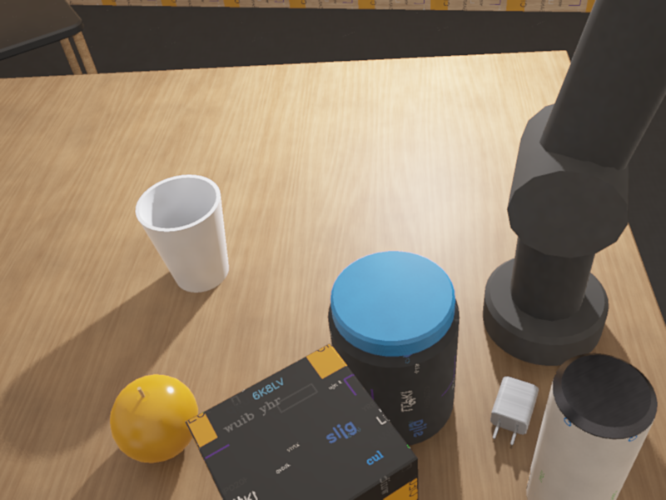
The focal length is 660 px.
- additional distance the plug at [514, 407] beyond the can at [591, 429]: 140 millimetres
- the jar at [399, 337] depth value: 398 millimetres
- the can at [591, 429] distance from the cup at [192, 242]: 348 millimetres
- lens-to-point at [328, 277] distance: 610 millimetres
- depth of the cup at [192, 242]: 558 millimetres
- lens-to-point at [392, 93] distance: 818 millimetres
